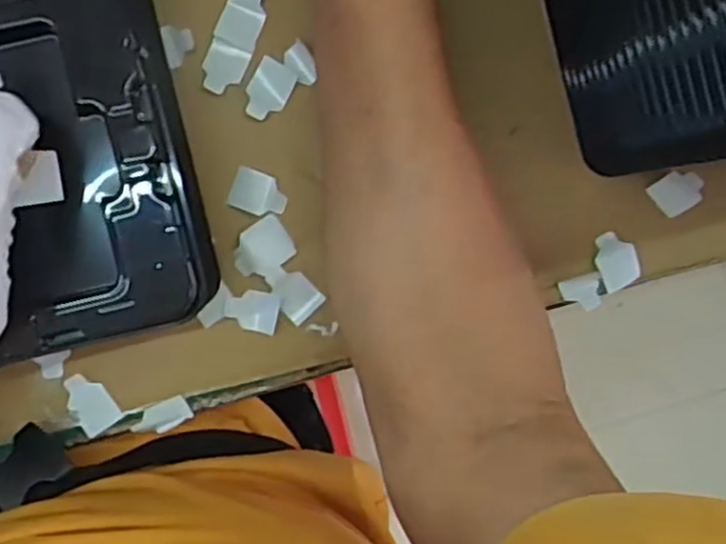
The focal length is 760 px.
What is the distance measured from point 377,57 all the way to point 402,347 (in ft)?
0.344

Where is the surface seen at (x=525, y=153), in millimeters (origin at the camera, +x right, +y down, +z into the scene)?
(71, -51, 334)

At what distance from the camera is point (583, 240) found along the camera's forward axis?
0.336 meters

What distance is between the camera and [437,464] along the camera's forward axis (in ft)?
0.902

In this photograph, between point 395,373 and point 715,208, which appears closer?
point 395,373

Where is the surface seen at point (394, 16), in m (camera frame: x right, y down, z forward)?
(0.011, -0.087, 0.260)

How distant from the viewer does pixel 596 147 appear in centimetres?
32.3

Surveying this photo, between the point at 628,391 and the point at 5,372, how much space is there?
0.936 metres

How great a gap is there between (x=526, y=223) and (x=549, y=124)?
44mm

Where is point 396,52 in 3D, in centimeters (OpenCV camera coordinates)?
(1.2, -7.6, 26.4)

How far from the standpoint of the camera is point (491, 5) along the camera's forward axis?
33.0 centimetres

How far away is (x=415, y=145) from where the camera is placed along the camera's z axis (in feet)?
0.894

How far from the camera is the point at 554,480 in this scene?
252 mm

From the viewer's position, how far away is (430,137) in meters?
0.273

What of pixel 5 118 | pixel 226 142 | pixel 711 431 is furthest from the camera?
pixel 711 431

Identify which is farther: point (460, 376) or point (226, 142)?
point (226, 142)

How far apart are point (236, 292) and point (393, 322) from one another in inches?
3.15

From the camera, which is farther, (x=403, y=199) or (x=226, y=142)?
(x=226, y=142)

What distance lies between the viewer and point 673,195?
332 millimetres

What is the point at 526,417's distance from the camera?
275mm

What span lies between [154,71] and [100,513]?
0.181 meters

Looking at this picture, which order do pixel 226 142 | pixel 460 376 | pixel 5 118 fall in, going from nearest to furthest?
1. pixel 5 118
2. pixel 460 376
3. pixel 226 142

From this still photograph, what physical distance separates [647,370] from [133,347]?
2.871 feet
